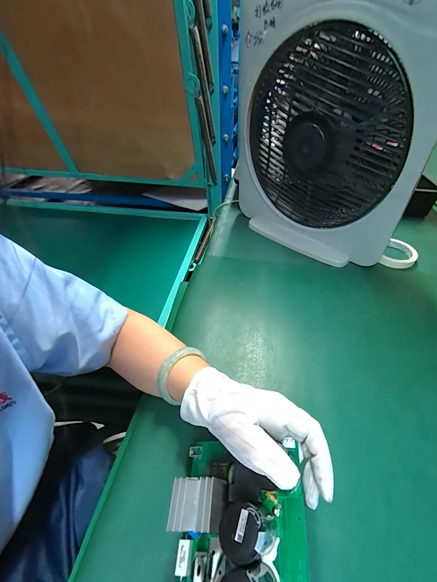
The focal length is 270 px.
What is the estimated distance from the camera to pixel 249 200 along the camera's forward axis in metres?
0.661

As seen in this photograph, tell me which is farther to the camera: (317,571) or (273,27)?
(273,27)

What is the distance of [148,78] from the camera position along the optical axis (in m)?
0.673

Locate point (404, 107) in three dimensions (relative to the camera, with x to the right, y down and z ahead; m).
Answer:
(0.277, -0.270, 0.372)

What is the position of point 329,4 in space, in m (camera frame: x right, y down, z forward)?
(0.162, -0.408, 0.377)

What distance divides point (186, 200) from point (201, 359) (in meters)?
0.757

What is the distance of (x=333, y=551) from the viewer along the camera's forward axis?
0.759 ft

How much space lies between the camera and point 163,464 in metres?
0.297

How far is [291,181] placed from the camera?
53.7 centimetres

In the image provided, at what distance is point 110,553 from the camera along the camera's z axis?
0.248m

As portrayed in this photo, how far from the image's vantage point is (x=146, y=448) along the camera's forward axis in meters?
0.313

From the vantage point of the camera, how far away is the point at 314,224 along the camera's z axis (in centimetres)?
56.4

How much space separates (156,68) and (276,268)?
1.794 ft

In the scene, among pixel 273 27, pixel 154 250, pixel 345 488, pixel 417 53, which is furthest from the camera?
pixel 154 250

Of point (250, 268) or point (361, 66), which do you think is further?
point (250, 268)

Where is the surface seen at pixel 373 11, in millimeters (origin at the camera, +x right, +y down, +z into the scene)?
(199, -354, 328)

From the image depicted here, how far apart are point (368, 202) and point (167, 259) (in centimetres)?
73.1

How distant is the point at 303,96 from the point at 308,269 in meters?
0.301

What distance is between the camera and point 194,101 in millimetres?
679

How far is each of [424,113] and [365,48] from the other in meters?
0.167

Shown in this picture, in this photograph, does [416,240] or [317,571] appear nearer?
[317,571]

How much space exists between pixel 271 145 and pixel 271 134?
0.020 meters

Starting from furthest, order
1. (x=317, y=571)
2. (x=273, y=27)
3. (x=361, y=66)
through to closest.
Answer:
(x=273, y=27) → (x=361, y=66) → (x=317, y=571)
